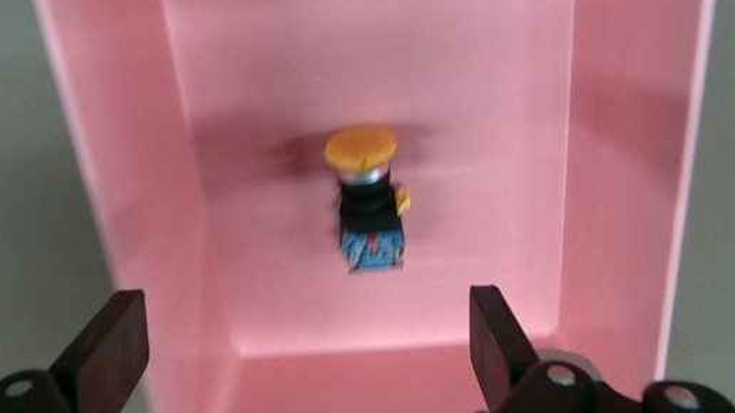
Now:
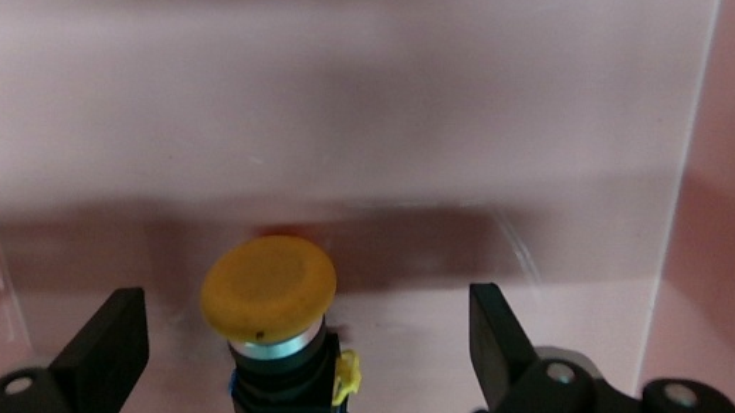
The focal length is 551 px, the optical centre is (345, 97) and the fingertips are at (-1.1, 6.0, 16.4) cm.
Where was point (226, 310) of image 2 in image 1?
[339, 157]
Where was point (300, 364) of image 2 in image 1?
[377, 189]
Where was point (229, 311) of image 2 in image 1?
[340, 157]
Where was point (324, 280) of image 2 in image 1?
[388, 141]
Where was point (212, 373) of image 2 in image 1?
[317, 223]
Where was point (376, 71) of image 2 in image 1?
[403, 31]
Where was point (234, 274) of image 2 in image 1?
[342, 140]
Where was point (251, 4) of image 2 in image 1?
out of view
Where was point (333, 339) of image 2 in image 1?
[390, 187]
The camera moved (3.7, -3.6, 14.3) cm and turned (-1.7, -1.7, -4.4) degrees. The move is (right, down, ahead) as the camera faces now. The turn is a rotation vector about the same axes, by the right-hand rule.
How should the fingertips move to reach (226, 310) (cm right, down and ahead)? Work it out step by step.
In image 1: (339, 157)
Lens distortion: small
Without the rotation = (339, 157) rotated by (1.7, 1.7, 4.4) degrees = (351, 141)
Disparity in y = 141 - 310 = -169 px
Pixels from centre = 141 - 97 = 44 px
Depth = (focal length * move down - pixels from centre * move ahead) / disparity = (551 * (-3.6) - 44 * 14.3) / (-169) = (-1983.6 - 629.2) / (-169) = -2612.8 / (-169) = 15.5 cm
Right of the camera = (x - centre x) * depth / focal length = (226 - 345) * 15.5 / 551 = -3.3 cm
Down from the camera = (y - centre y) * depth / focal length = (310 - 97) * 15.5 / 551 = 6.0 cm
From the fingertips = (right, down, depth) - fingertips = (-3.3, 6.0, 15.5) - (-1.1, 6.0, 16.4) = (-2.2, 0.0, -0.9) cm
Would the fingertips close on that exact spot? maybe
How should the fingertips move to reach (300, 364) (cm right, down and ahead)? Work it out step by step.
In image 1: (377, 189)
Lens distortion: small
Without the rotation = (377, 189) rotated by (1.7, 1.7, 4.4) degrees = (387, 175)
Disparity in y = 175 - 364 = -189 px
Pixels from centre = 175 - 97 = 78 px
Depth = (focal length * move down - pixels from centre * move ahead) / disparity = (551 * (-3.6) - 78 * 14.3) / (-189) = (-1983.6 - 1115.4) / (-189) = -3099 / (-189) = 16.4 cm
Right of the camera = (x - centre x) * depth / focal length = (300 - 345) * 16.4 / 551 = -1.3 cm
Down from the camera = (y - centre y) * depth / focal length = (364 - 97) * 16.4 / 551 = 7.9 cm
From the fingertips = (right, down, depth) - fingertips = (-1.3, 7.9, 16.4) - (-1.1, 6.0, 16.4) = (-0.2, 1.9, 0.0) cm
Would the fingertips close on that exact spot? no
